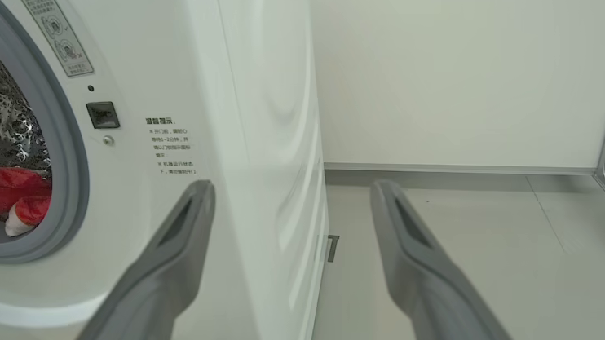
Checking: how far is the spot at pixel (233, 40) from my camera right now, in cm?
30.9 cm.
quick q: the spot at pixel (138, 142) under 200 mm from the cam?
No.
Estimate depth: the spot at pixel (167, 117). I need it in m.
0.275 m.
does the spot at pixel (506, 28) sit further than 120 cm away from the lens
No.
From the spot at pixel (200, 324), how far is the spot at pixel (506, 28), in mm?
742 mm.
